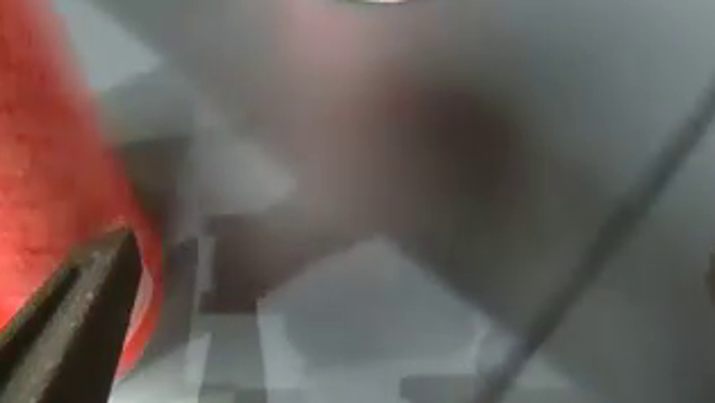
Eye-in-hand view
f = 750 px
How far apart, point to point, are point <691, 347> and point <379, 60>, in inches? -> 4.8
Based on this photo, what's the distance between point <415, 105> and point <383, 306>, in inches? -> 2.6
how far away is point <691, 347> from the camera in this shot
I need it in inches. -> 7.8
